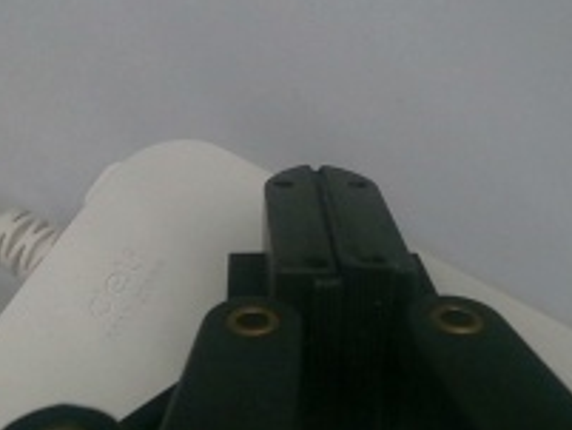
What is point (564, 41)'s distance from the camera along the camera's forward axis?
0.604ft

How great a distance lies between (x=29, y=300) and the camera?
104 mm

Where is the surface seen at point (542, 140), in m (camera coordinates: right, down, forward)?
(0.068, -0.020, 0.168)

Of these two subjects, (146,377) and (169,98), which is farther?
(169,98)

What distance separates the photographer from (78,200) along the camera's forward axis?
0.478ft

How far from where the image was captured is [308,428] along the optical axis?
79mm

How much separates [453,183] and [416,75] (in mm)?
34

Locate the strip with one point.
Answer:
[115,286]

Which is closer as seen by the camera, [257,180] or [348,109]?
[257,180]

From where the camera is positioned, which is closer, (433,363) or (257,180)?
(433,363)

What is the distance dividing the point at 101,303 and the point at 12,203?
0.054m

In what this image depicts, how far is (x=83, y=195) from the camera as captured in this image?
14.6cm

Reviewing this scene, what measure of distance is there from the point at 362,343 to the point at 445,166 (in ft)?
0.313

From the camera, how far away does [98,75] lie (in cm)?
16.1

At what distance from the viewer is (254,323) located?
0.233ft

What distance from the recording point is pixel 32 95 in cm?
15.6

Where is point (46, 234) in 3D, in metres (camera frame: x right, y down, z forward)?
(-0.047, 0.004, 0.119)
